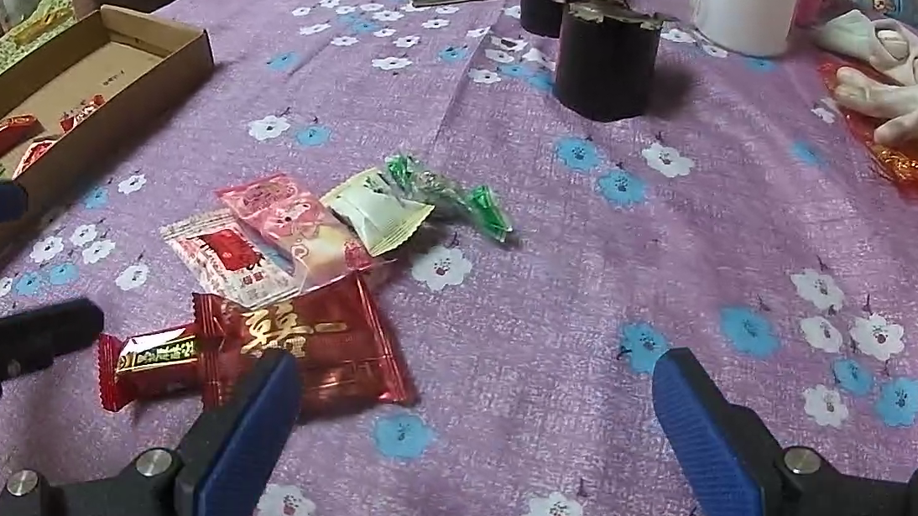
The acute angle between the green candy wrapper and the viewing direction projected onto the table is 48 degrees.
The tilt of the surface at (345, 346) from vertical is 63 degrees.
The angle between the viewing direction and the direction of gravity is 40 degrees.
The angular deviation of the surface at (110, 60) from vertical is 86 degrees.
